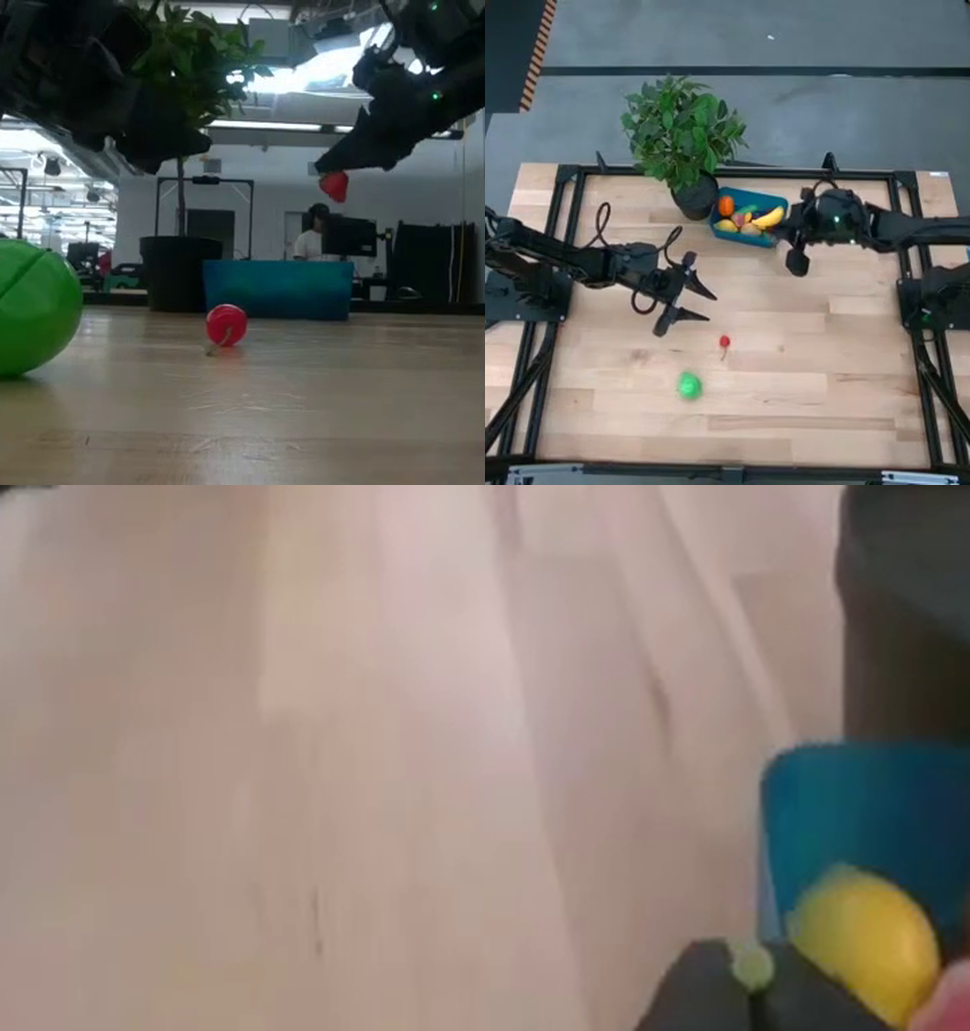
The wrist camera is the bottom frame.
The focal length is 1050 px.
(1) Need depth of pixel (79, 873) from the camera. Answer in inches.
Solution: 13.7 inches
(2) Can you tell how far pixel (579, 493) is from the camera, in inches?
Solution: 19.3 inches
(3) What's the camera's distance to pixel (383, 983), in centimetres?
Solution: 31.0 centimetres
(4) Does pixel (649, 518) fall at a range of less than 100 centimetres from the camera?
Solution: Yes
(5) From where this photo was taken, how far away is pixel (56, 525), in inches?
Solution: 19.2 inches
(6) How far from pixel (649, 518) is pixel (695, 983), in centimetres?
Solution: 40.9 centimetres
